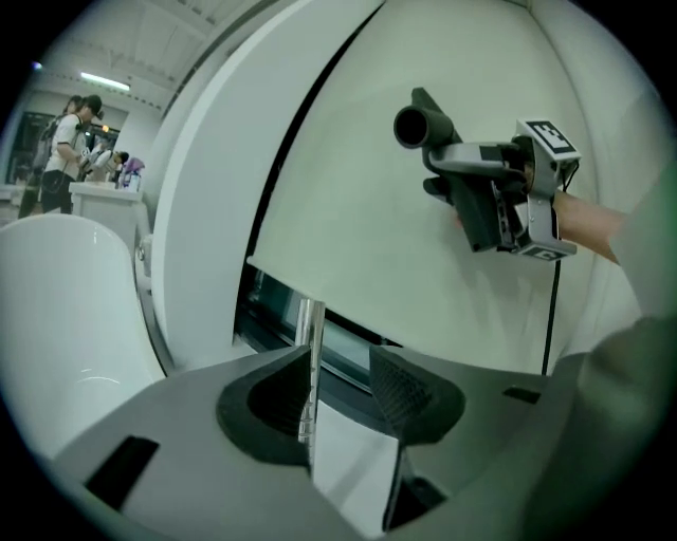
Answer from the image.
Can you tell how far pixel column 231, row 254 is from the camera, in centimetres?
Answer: 34.1 centimetres
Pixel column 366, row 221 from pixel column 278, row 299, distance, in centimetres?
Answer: 44.5 centimetres
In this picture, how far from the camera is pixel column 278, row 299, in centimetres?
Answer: 56.5 centimetres
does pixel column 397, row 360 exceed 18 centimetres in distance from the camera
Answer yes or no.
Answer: No
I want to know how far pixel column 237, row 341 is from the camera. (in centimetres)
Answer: 47.5 centimetres
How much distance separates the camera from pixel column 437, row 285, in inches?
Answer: 9.3 inches
